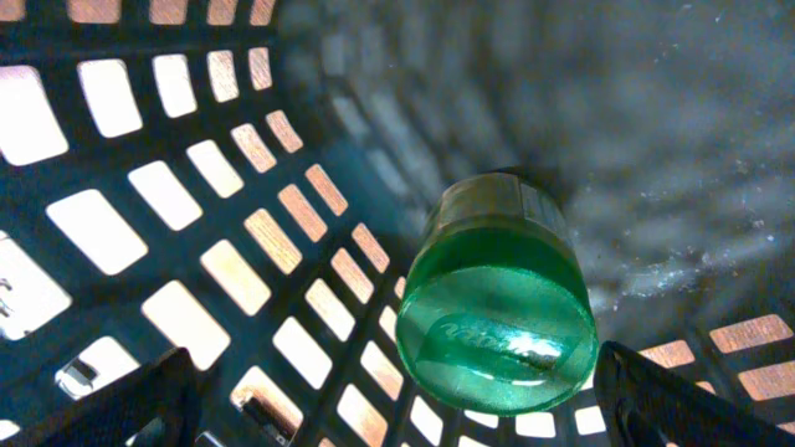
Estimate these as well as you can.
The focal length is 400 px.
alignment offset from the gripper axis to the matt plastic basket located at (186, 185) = 7cm left, 3cm up
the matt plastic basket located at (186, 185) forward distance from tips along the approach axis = 5cm
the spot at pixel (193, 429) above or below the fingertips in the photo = below
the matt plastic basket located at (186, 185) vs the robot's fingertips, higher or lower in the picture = higher
